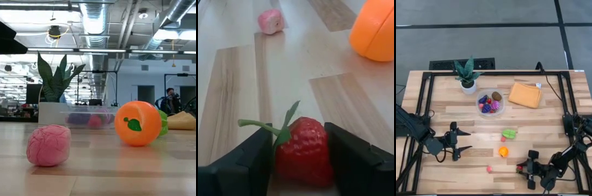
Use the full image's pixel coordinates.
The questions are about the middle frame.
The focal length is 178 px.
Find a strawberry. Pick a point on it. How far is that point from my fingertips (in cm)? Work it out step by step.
Where the fingertips would meet: pixel (299, 129), depth ≈ 10.9 cm
Strawberry: pixel (303, 150), depth ≈ 8.3 cm
Ahead = object depth − fingertip depth = 8.3 − 10.9 = -2.6 cm
Right of the fingertips ≈ -0.1 cm
Down from the fingertips ≈ 0.5 cm
Straight-line distance = √(ahead² + right² + down²) = √((-2.6)² + (-0.1)² + 0.5²) = 2.6 cm
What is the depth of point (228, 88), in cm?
14.7
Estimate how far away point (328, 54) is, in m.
0.168
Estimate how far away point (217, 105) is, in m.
0.134
